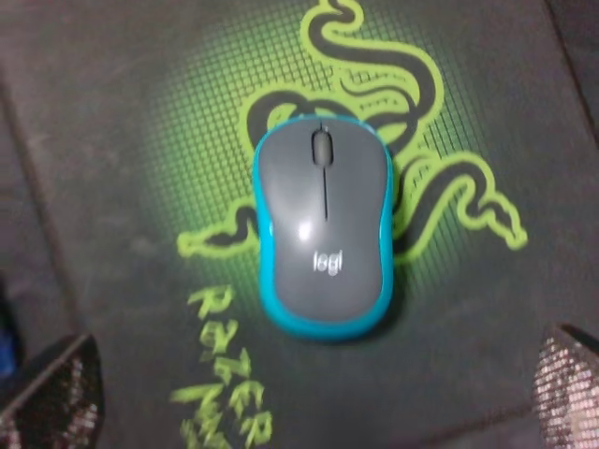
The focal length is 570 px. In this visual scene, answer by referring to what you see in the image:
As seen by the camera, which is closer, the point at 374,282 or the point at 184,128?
the point at 374,282

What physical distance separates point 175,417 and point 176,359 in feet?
0.081

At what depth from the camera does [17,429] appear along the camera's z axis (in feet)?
0.307

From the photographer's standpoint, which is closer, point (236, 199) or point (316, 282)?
point (316, 282)

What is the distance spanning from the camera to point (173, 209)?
254mm

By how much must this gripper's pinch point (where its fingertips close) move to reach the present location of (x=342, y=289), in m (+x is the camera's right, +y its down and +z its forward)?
(0.013, -0.005, 0.099)

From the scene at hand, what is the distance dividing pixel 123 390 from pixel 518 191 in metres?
0.195

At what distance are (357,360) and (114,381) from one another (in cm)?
10.6

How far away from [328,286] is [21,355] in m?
0.141

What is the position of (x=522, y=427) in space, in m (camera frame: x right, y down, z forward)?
(0.097, 0.088, 0.251)

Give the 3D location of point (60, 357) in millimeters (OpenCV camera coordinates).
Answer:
(-46, 25, 109)

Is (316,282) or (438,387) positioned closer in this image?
(316,282)

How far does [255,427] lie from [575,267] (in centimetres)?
15.7

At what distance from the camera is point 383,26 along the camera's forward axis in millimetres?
261

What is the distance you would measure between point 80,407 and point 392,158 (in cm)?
17.8

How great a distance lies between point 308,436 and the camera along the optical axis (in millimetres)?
248

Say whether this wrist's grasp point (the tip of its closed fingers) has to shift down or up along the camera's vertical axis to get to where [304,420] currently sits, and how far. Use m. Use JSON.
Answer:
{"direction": "down", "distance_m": 0.054}

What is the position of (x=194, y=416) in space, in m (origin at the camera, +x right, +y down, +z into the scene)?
(-0.046, 0.083, 0.248)

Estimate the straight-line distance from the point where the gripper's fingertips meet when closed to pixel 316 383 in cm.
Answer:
13.5

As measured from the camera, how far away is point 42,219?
0.834 ft

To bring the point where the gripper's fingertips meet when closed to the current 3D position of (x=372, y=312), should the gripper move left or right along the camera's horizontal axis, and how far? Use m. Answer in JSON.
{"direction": "right", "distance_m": 0.026}

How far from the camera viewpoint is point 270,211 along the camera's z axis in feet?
0.733

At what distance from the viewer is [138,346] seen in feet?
0.820

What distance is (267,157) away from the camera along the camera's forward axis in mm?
232

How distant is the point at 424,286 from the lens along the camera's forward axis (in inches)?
9.94
